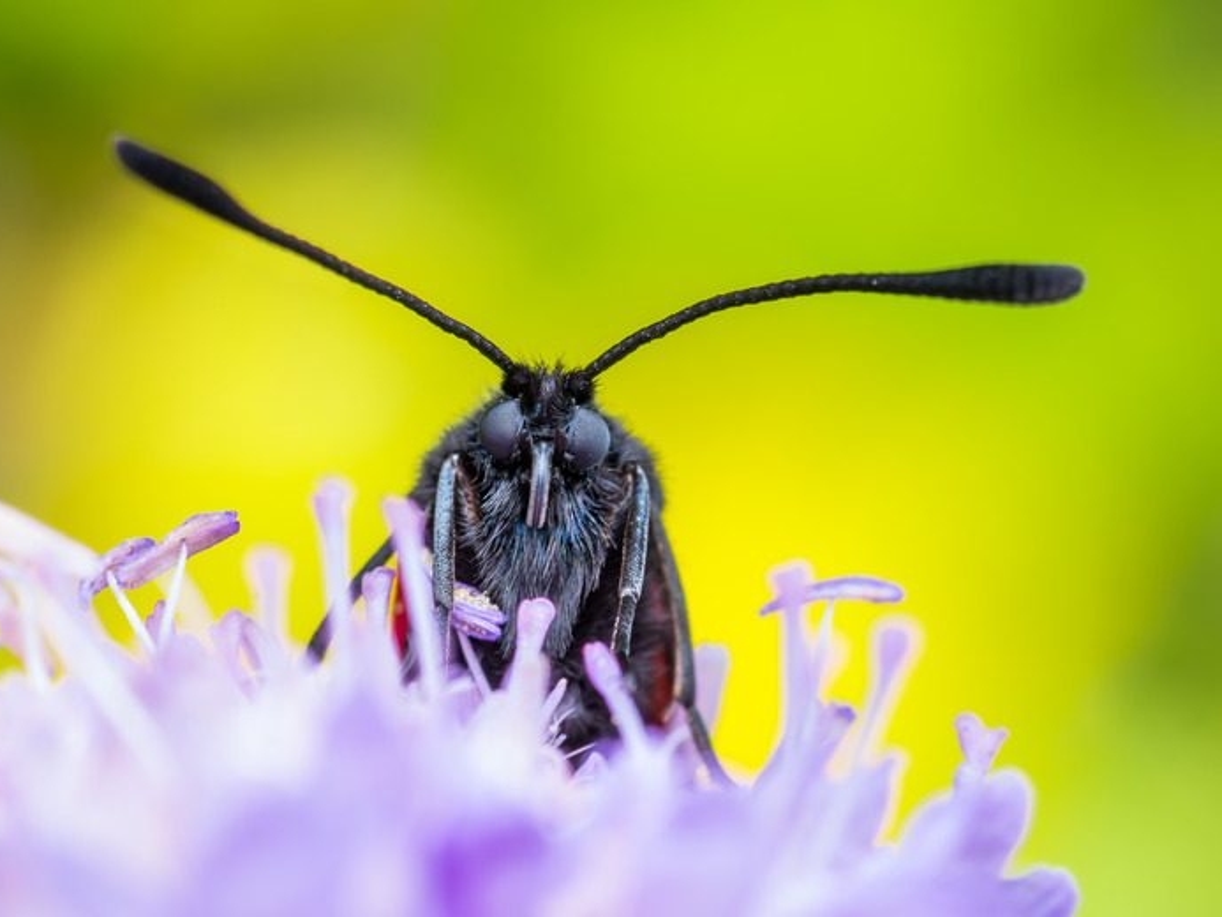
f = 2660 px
1. For this image, determine the depth of the black moth at x=573, y=478.
(A) 4.4 centimetres (B) 19.1 centimetres (C) 9.2 centimetres
A
